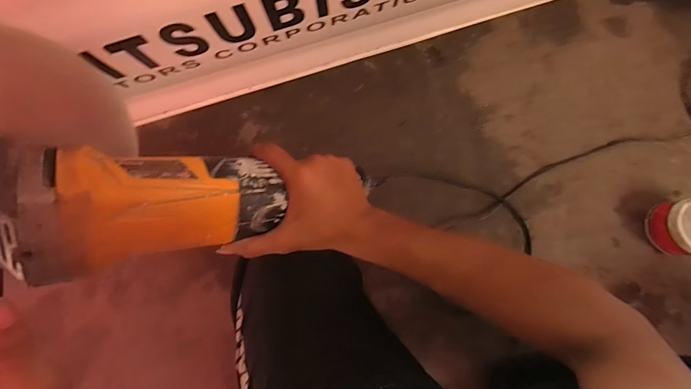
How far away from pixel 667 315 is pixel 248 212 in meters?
0.890

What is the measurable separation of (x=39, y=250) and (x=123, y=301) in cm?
62.3

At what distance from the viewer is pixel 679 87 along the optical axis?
729mm

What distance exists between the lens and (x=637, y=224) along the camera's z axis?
0.709 m

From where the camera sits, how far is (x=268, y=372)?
16.27 inches

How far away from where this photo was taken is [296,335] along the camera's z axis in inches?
16.49

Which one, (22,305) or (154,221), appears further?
(22,305)

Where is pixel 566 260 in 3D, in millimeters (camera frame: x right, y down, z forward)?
(454, 134, 735)

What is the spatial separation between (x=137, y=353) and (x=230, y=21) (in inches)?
28.68

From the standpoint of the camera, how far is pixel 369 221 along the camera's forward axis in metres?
0.351

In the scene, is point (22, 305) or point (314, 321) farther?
point (22, 305)

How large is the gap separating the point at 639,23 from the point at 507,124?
39.4 centimetres

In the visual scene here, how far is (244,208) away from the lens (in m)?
0.325

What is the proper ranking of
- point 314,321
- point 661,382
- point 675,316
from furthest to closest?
point 675,316
point 314,321
point 661,382

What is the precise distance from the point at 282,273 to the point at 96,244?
0.218 m

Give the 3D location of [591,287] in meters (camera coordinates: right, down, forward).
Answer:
(0.210, 0.079, 0.306)

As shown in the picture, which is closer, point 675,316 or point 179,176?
point 179,176

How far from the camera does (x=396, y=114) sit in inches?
31.28

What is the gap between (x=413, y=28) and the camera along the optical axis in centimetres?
51.6

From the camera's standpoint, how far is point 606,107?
0.736m

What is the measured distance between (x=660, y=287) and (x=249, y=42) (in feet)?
2.999

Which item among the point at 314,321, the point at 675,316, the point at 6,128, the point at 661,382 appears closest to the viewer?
the point at 661,382

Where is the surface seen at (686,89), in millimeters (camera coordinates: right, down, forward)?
(713, -219, 741)
